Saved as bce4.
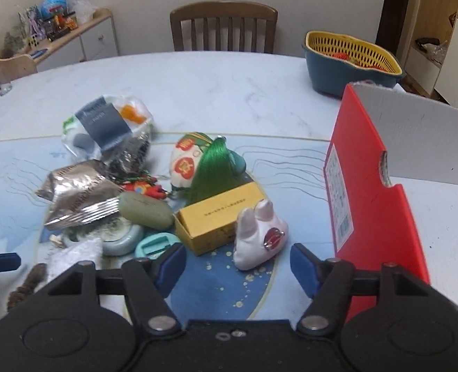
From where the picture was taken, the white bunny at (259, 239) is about 188 mm away.
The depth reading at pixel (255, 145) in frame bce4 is 312 mm.
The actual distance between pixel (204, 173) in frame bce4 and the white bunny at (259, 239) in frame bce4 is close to 81 mm.
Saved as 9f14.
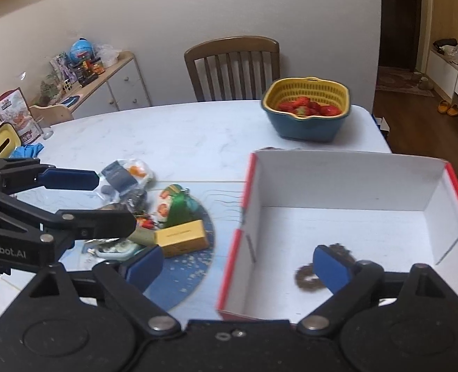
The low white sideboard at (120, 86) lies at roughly 1166 mm from the camera.
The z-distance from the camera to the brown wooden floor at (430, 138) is 1549 mm.
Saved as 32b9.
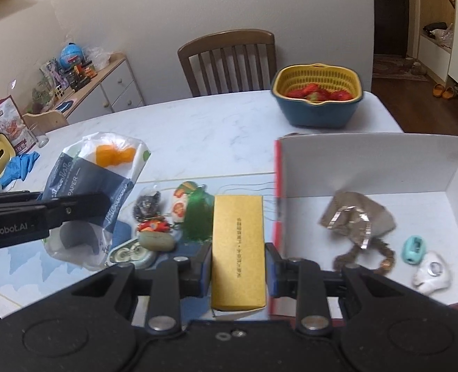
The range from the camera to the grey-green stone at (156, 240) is 348 mm.
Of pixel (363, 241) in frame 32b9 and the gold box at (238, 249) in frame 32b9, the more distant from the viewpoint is pixel (363, 241) in frame 32b9.
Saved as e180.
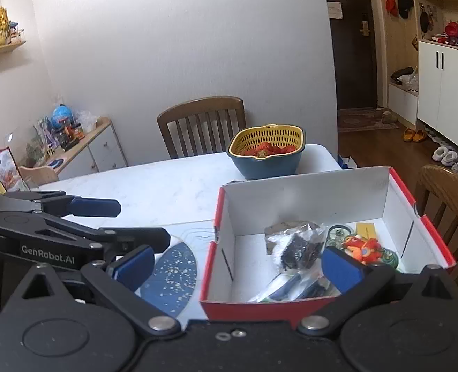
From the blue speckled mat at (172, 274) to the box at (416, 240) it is 385 mm.
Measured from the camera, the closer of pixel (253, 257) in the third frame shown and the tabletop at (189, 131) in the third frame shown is pixel (253, 257) in the third frame shown.
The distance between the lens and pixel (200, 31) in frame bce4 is 1020 mm.
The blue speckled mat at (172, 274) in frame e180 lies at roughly 418 mm from the camera.
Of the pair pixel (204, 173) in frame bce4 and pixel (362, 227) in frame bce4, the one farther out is pixel (204, 173) in frame bce4.
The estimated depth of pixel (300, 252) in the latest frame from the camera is 301 mm.
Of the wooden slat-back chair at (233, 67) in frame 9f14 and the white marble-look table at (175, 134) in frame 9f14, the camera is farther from the wooden slat-back chair.
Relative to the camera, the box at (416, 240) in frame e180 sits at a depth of 280 mm.
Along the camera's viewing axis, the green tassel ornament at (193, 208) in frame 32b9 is 356 mm out.
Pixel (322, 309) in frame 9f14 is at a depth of 61 mm.
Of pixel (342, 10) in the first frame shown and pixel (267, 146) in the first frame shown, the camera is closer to pixel (267, 146) in the first frame shown.
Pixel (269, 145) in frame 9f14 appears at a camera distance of 518 mm.
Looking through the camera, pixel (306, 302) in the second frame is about 291 mm away.
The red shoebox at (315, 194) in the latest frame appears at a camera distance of 407 mm.
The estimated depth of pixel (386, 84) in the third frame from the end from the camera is 2132 mm.
